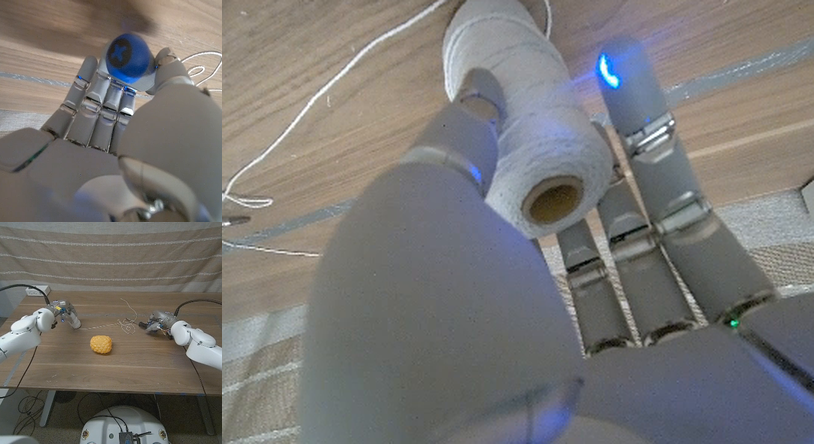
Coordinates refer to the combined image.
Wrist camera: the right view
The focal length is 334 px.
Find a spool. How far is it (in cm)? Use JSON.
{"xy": [531, 124], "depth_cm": 11.5}
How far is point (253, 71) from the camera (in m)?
0.177
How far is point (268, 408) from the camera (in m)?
0.633
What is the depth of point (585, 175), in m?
0.124
